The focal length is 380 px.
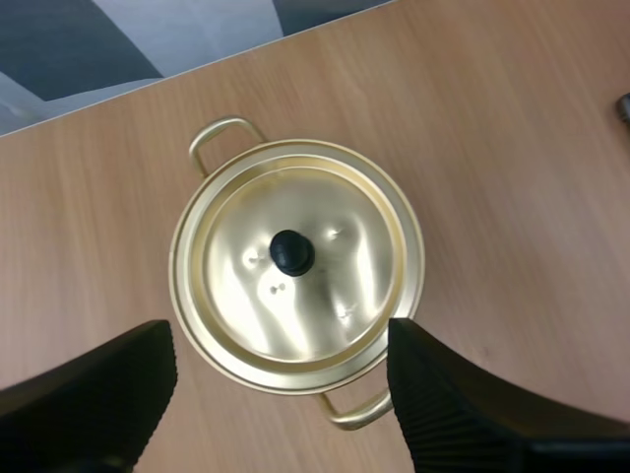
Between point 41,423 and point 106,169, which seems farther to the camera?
point 106,169

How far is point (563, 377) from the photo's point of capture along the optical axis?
0.275 metres

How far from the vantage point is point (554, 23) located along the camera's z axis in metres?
0.324

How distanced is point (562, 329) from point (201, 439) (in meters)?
0.301

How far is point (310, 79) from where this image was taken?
0.360m

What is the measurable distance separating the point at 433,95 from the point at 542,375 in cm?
24.1

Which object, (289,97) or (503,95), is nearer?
(503,95)

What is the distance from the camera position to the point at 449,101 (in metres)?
0.330

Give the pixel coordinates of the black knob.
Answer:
(291, 251)

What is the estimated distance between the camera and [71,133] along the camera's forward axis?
15.89 inches

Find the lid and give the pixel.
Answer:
(339, 286)

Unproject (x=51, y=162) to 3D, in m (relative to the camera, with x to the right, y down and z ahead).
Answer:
(-0.287, -0.078, 0.402)

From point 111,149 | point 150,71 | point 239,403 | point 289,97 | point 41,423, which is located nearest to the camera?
point 41,423

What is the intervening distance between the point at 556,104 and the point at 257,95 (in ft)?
0.862

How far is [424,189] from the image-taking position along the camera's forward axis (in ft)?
1.051

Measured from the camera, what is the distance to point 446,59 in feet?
1.106

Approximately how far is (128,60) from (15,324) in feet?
0.996

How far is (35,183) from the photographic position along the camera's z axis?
0.402 meters

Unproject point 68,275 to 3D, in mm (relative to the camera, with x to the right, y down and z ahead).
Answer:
(-251, 39, 375)
